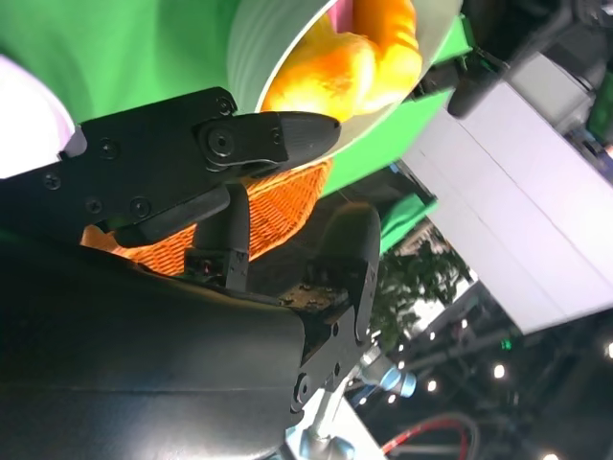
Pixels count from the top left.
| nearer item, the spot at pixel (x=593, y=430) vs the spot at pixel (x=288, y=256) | the spot at pixel (x=288, y=256) |
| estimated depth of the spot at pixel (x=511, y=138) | 2.18 m |
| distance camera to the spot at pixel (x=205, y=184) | 0.08 m |
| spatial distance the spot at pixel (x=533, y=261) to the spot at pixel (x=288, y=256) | 1.91 m |
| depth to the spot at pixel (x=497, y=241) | 2.39 m |
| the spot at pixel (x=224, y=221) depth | 0.13 m |
